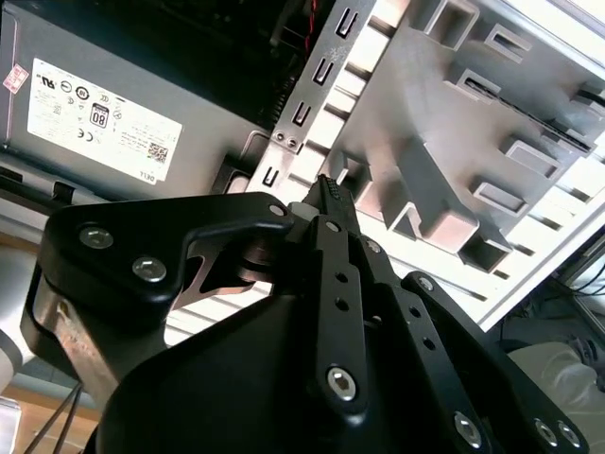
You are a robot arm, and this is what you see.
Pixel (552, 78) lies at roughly 13 inches from the camera.
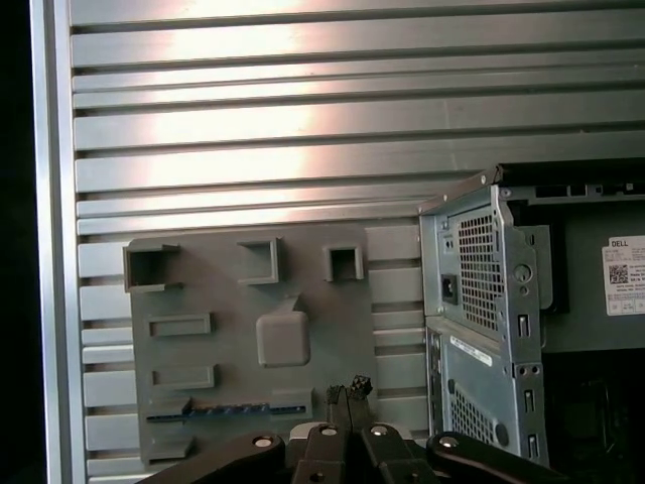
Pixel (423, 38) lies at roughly 15 inches from the camera.
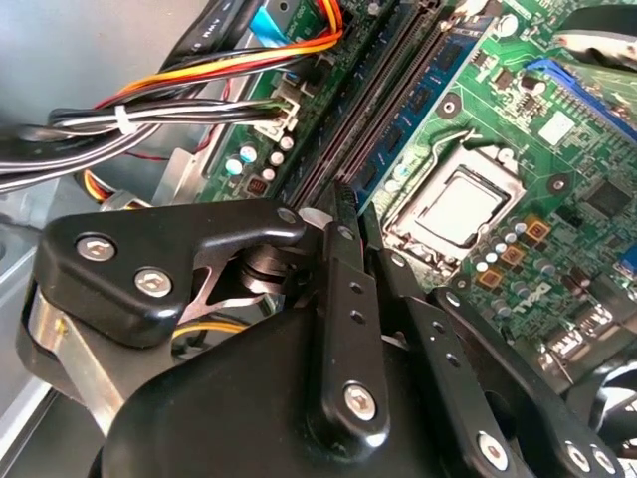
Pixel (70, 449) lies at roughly 8 inches from the camera.
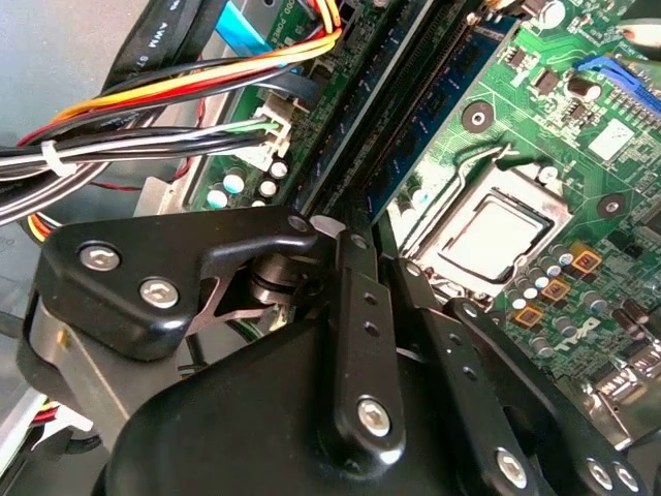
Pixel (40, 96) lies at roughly 6 inches from the camera.
